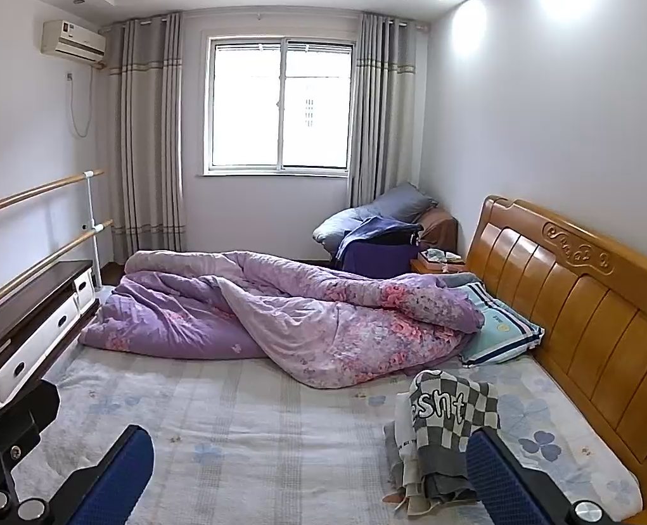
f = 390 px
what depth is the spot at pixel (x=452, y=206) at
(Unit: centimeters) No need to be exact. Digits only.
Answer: 288
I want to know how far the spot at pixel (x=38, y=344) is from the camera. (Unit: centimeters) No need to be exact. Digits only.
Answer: 180
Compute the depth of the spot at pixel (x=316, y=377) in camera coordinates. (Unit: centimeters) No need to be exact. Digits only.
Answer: 127
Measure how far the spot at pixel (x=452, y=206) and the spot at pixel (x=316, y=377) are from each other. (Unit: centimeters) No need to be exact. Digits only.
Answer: 208
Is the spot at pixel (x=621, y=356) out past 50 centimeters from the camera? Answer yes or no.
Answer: yes
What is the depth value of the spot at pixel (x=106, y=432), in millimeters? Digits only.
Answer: 934
